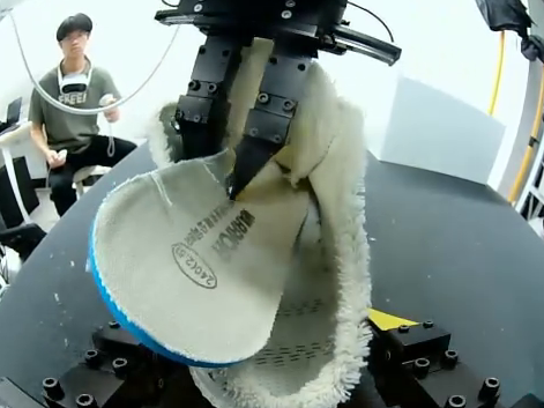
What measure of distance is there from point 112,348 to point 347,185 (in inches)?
4.29

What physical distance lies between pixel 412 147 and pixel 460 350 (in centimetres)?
32.4

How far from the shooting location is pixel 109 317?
0.339ft

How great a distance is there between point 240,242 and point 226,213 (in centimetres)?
1.6

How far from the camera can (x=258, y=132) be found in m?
0.114

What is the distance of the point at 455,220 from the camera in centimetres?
23.0

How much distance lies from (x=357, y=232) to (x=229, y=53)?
0.360ft

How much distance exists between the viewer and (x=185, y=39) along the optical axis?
1.163 m

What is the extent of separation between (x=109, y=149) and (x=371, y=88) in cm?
121.6

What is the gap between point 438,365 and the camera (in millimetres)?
52

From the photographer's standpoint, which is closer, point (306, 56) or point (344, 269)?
point (344, 269)

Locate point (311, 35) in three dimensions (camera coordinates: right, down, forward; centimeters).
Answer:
(1.8, -8.2, 9.6)

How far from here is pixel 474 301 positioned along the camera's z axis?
12.9 cm

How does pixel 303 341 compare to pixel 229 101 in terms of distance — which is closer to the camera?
pixel 303 341

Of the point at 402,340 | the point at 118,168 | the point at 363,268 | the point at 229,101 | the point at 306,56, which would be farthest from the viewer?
the point at 118,168

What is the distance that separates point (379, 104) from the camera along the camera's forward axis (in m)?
0.349

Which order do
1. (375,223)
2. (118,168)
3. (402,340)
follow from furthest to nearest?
(118,168)
(375,223)
(402,340)

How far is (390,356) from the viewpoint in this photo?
64mm

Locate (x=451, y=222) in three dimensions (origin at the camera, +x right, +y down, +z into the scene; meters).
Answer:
(0.203, 0.016, 0.223)

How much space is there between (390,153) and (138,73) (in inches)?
62.90

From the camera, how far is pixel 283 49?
0.348 ft

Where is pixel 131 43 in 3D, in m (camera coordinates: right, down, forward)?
(-0.897, -1.060, 1.127)
